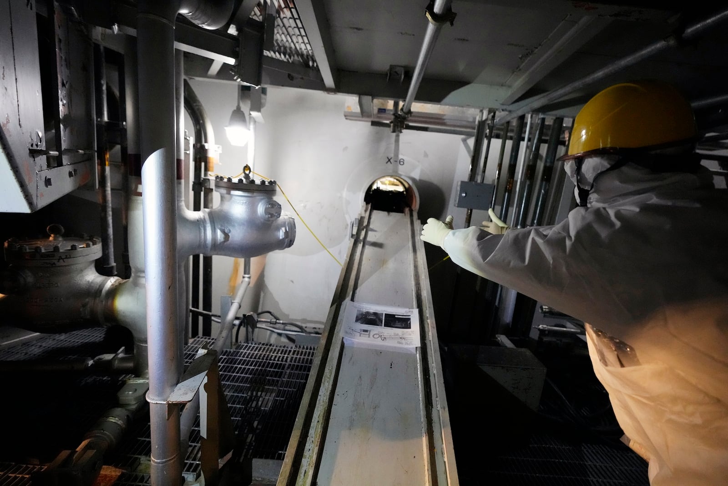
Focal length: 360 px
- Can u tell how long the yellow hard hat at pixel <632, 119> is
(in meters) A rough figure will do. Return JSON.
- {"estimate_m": 0.29}
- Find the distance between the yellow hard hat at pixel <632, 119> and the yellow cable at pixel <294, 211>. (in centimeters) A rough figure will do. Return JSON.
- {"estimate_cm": 176}
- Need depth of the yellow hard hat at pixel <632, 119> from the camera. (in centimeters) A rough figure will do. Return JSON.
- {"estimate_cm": 86}
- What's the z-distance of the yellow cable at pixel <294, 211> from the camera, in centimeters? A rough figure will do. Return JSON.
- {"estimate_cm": 226}
